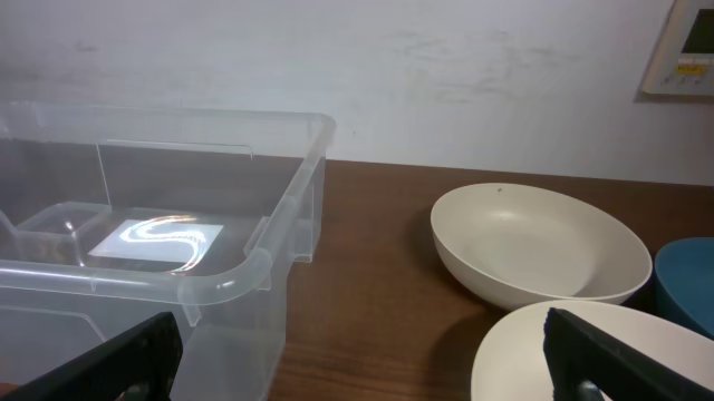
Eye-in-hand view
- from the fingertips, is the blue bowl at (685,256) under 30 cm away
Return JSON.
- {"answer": false}
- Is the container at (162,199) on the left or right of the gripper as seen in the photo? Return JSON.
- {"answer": "left"}
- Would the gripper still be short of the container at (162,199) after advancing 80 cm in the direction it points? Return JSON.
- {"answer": false}
